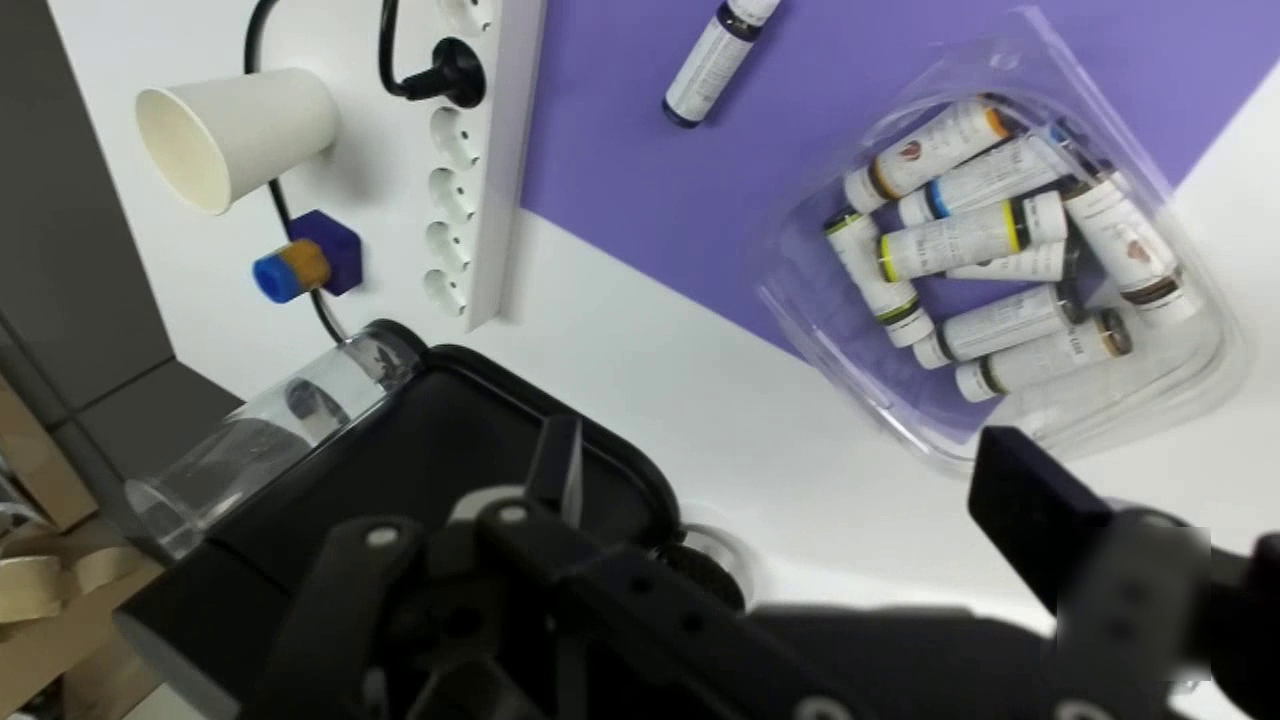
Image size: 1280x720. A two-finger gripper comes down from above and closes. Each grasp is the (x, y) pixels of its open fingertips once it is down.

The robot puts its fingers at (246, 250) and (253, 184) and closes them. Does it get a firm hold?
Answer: No

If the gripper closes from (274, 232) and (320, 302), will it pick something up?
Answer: Yes

